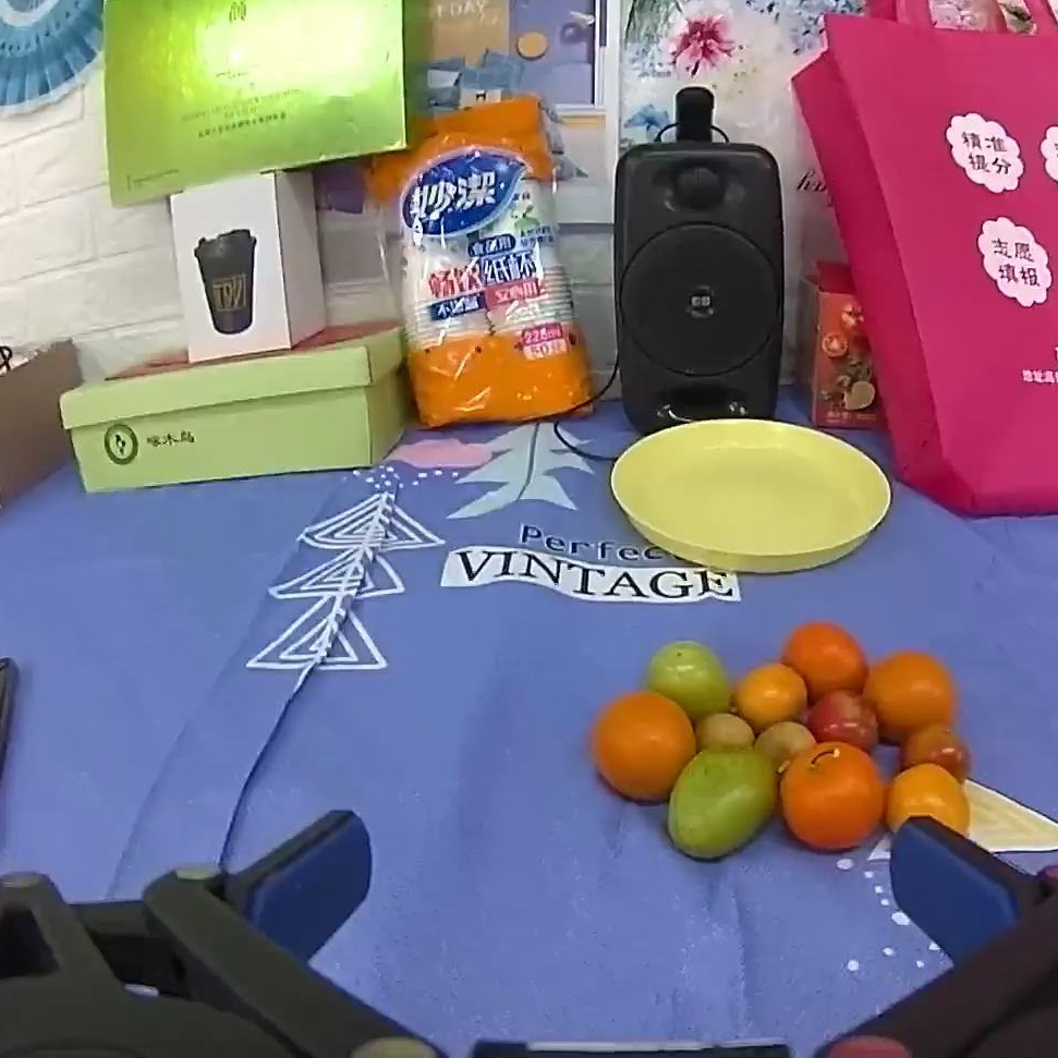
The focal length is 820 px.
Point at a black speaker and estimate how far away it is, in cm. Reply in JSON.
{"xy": [696, 204], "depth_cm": 53.7}
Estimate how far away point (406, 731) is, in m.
0.355
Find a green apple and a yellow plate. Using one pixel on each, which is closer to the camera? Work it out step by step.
Green apple: at (684, 670), depth: about 34.1 cm
Yellow plate: at (733, 494), depth: about 54.5 cm
Depths: 34.1 < 54.5
Answer: green apple
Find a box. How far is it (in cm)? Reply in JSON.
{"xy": [272, 56], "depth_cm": 47.2}
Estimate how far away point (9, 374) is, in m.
0.558
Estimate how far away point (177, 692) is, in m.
0.372
